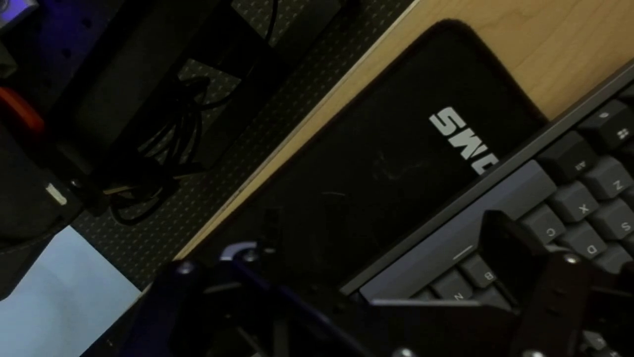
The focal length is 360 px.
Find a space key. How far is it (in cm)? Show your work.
Location: (448, 237)
Edge pixels: (446, 223), (469, 253)
Span in pixels = sqrt((469 - 446)^2 + (253 - 223)^2) = 38 px
Actual span ≈ 2.0 cm
Distance from the camera = focal length * actual span / span in pixels = 360 * 2.0 / 38 = 18.9 cm
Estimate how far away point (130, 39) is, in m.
0.252
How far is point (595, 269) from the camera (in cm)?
11.4
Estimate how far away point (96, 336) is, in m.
0.931
